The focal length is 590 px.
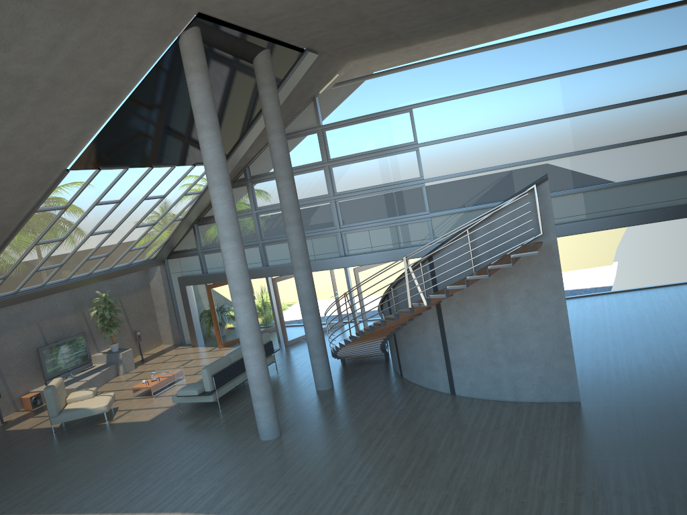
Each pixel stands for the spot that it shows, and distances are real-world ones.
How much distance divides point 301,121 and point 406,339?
713 cm

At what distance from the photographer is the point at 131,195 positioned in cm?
1352

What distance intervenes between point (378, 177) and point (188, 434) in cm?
780

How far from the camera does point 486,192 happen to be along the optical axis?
47.9 ft

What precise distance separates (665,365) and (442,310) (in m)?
3.95

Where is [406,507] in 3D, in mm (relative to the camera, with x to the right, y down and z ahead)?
(768, 3060, 7284)

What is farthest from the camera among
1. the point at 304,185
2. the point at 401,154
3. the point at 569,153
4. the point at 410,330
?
the point at 304,185

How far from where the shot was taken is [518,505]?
22.6 feet

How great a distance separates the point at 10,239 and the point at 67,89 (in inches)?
166

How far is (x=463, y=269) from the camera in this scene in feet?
32.8

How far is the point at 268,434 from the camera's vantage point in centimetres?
1018

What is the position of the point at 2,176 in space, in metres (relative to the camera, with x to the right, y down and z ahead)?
(-5.62, -1.33, 9.81)

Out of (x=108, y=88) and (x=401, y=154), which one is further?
(x=401, y=154)

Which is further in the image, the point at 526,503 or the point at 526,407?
the point at 526,407

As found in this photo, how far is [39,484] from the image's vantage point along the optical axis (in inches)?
397

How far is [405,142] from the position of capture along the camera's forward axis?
15.0 meters

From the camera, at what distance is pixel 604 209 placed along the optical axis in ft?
46.1

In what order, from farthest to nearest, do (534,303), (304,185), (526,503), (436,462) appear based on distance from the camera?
(304,185) > (534,303) > (436,462) > (526,503)

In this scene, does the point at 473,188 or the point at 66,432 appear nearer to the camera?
the point at 66,432

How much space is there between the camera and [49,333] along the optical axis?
1623cm

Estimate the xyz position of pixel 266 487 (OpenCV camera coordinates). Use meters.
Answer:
(-1.11, 3.28, 8.49)

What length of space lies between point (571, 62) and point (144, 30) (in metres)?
9.67

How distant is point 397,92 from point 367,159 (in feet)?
5.90
